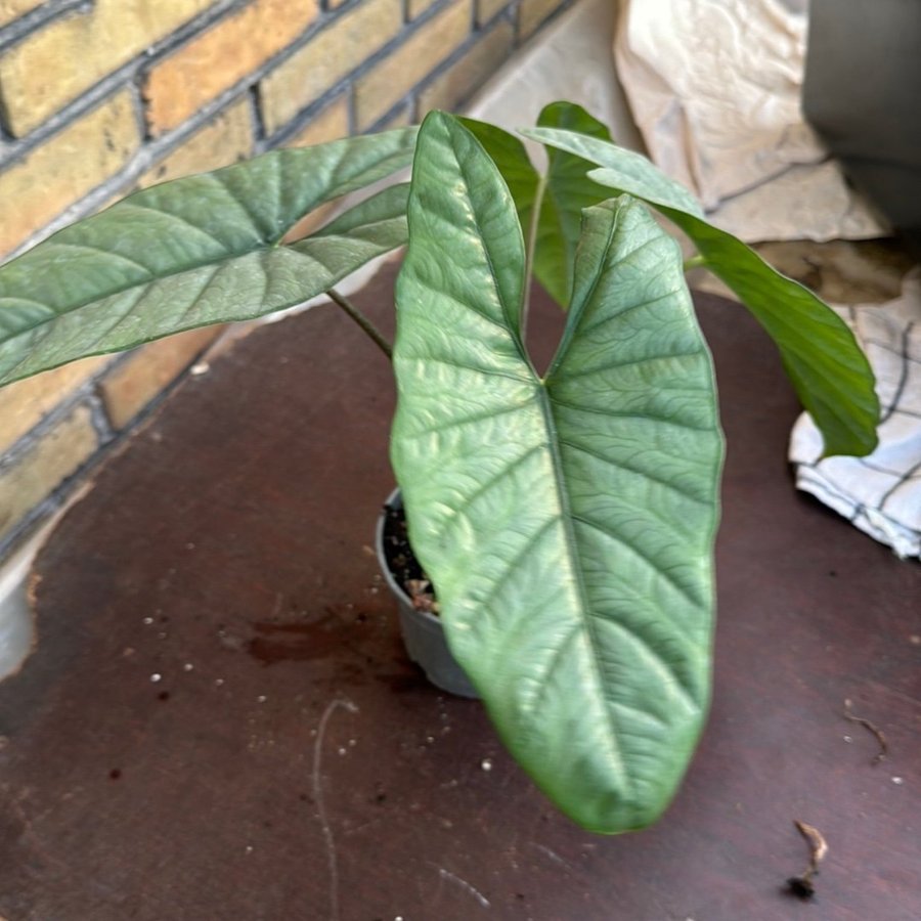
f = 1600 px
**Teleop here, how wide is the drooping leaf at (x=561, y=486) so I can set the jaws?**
Approximately 13.9 cm

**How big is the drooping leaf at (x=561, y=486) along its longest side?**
Approximately 31.8 cm

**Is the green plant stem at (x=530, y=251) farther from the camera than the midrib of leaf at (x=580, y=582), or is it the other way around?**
The green plant stem

